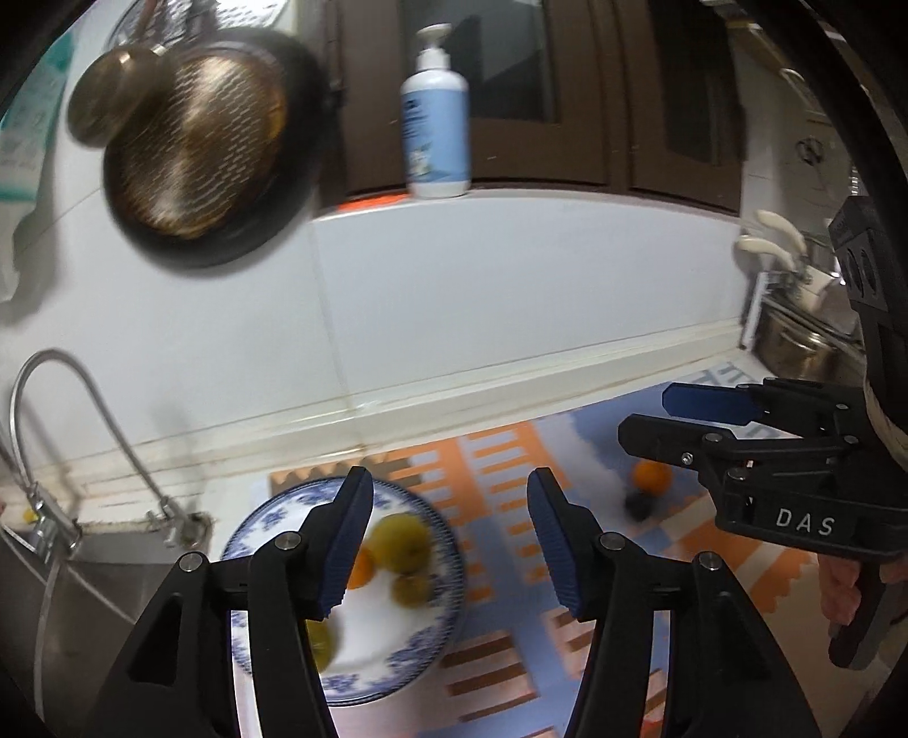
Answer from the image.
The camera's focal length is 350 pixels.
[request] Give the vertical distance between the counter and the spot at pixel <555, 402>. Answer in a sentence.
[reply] It's 0 mm up.
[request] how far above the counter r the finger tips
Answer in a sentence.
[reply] I'd estimate 160 mm.
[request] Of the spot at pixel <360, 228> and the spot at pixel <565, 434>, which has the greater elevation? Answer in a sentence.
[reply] It's the spot at pixel <360, 228>.
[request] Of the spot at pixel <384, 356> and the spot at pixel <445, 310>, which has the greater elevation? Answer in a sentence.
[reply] It's the spot at pixel <445, 310>.
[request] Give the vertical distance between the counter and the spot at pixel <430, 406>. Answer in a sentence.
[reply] Its height is 30 mm.
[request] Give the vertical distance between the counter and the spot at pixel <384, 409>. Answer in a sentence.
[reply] It's 36 mm up.
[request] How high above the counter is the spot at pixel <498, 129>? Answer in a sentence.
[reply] It's 320 mm up.
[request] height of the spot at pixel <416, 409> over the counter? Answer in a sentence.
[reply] It's 29 mm up.
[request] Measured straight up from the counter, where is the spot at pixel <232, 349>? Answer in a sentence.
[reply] It's 137 mm up.
